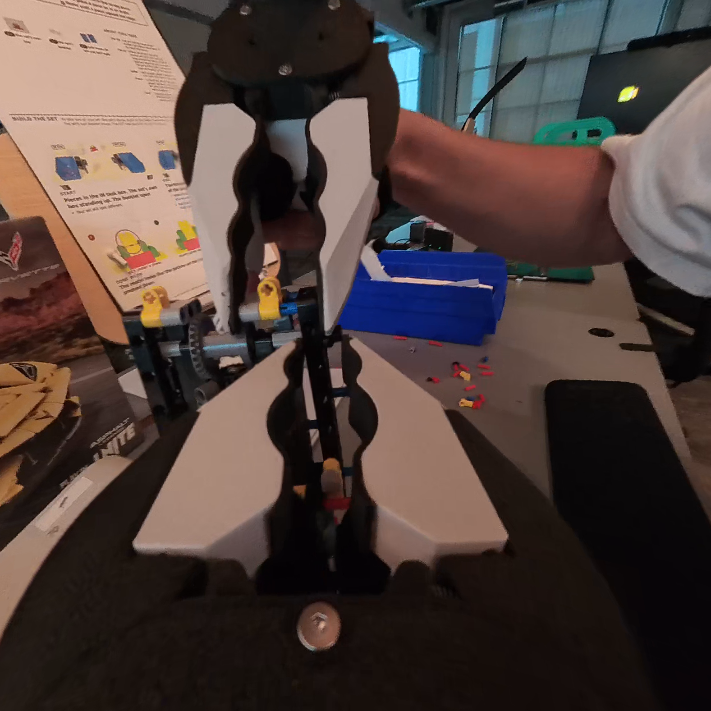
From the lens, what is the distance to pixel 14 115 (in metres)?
0.357

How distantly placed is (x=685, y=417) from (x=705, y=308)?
31.55 inches

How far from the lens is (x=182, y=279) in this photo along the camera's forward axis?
470 millimetres

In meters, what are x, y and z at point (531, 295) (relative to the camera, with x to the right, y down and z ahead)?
(0.366, -0.123, 0.814)

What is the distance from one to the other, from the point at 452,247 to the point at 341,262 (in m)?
1.108

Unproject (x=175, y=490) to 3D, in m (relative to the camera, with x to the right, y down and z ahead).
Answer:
(-0.037, 0.027, 0.069)

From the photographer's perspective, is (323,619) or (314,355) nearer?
(323,619)

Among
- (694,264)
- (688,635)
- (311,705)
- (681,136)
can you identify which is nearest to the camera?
(311,705)

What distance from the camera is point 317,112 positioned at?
0.549 ft

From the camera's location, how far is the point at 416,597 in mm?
52

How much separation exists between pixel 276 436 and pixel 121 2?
712mm

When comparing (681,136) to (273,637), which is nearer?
(273,637)

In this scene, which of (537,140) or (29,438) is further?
(537,140)

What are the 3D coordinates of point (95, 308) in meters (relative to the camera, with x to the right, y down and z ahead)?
(-0.290, -0.051, 0.383)

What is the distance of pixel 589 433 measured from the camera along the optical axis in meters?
0.393

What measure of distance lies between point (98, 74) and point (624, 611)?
73.6cm

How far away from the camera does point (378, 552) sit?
7.4cm

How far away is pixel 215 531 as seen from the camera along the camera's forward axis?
0.062 meters

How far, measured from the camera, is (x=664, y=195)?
27.1 centimetres

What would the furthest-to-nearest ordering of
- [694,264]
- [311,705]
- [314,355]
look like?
[694,264]
[314,355]
[311,705]

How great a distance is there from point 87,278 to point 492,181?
41.1 cm

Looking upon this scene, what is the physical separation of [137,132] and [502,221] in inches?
18.37

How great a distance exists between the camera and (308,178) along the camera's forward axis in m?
0.184
